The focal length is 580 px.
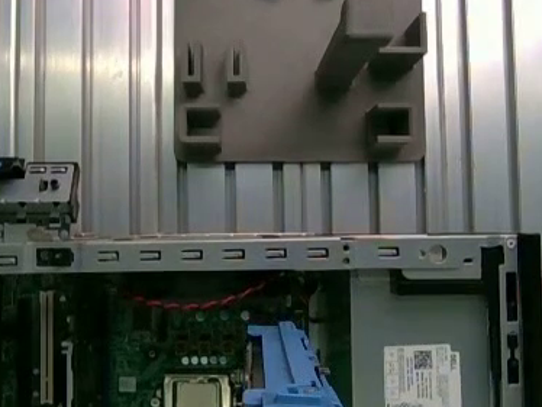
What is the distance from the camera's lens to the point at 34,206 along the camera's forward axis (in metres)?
0.336

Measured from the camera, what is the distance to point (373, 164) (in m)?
0.484

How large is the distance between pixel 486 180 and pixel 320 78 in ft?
0.541

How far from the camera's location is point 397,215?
48.0cm

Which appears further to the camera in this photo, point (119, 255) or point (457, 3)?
point (457, 3)

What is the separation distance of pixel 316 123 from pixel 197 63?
108 mm

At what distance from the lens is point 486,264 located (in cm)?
31.1

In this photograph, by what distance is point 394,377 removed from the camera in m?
0.316

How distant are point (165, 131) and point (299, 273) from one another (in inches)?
6.31

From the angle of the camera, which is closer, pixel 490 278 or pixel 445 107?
pixel 490 278

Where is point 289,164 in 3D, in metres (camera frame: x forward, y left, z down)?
(0.476, -0.015, -0.032)

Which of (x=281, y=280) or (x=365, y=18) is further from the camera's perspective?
(x=281, y=280)

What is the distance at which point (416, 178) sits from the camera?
19.11 inches

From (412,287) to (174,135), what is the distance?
0.250 meters

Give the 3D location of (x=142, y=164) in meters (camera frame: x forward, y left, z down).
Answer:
(0.473, 0.106, -0.032)

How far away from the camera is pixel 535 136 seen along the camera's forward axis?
1.613 ft

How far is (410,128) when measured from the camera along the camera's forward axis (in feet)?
1.444

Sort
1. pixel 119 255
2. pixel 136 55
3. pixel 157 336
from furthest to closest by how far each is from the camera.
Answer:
pixel 136 55, pixel 157 336, pixel 119 255

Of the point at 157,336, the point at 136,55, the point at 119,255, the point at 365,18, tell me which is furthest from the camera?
the point at 136,55

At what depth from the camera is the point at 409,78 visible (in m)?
0.481

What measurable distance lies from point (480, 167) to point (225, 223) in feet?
0.722

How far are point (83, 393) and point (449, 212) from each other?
319 millimetres

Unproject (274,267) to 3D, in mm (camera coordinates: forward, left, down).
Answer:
(301, -2, 34)
